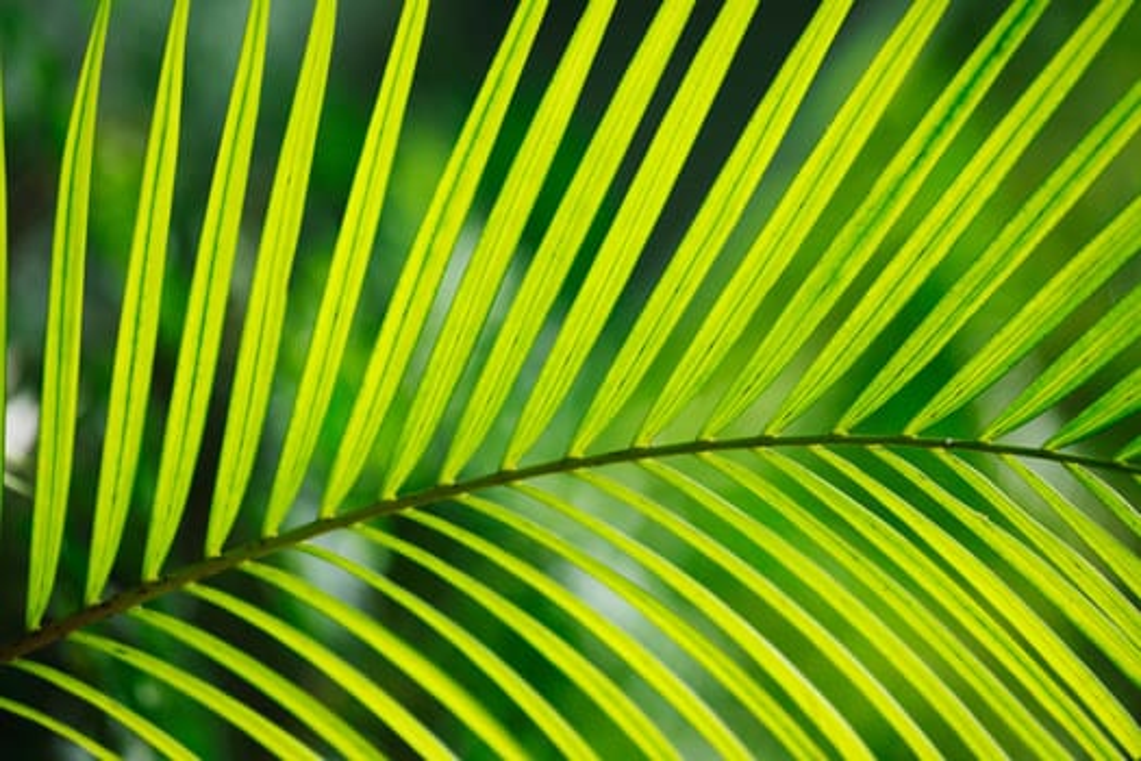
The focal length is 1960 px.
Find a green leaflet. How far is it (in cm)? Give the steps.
Position in the image: (1020, 609)
Opposite edges: (885, 453), (1139, 738)
Size in the image = √((1139 - 885)² + (738 - 453)²) = 382 px
Physical size ≈ 14.0 cm
Depth = focal length × physical size / size in the image = 1960 × 14.0 / 382 = 71.8 cm
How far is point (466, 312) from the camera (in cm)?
72.0
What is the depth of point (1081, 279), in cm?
70.6
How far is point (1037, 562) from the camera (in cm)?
72.3
